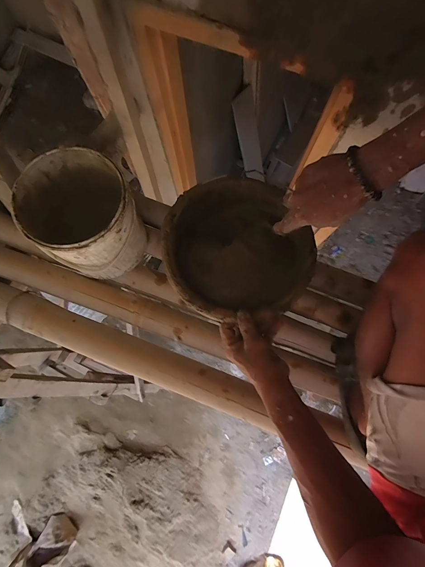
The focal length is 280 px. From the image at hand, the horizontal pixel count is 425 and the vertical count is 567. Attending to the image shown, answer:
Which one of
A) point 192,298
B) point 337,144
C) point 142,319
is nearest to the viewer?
point 192,298

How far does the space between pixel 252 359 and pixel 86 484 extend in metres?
2.585

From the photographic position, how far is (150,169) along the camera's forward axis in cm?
93.4

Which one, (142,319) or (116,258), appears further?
(142,319)

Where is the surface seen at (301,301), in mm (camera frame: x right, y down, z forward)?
(193, 37, 610)

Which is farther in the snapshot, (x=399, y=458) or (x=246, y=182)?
(x=246, y=182)

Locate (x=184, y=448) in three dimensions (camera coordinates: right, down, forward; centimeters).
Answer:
(-23.0, 135.0, 231.8)

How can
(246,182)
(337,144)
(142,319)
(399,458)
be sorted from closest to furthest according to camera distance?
(399,458), (246,182), (142,319), (337,144)

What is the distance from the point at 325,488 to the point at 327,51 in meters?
0.643

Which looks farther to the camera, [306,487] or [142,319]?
[142,319]

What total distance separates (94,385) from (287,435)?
40.65 inches

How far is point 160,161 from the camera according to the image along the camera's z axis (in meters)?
1.102

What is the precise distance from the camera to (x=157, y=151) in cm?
104.1

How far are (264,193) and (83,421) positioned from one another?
8.197 ft

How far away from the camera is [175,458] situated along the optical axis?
7.385 ft

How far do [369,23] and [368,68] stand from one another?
0.065 m

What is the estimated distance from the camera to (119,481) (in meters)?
2.164

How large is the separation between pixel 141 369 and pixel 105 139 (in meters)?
0.600

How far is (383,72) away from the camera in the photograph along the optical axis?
1.548 feet

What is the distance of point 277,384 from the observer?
0.384m

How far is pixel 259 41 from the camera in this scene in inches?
19.63

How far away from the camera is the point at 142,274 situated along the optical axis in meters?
0.614

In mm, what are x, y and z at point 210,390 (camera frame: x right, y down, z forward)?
(-3, 203, 539)
